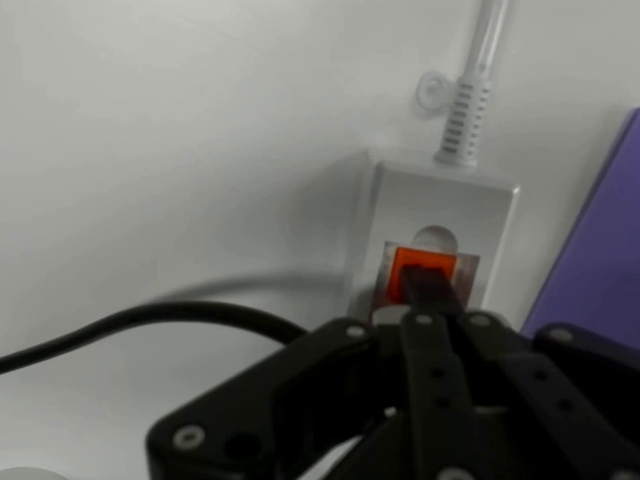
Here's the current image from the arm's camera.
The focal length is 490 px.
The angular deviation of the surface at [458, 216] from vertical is 89 degrees.
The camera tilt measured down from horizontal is 72 degrees.
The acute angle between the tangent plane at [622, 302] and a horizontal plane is 1 degree.
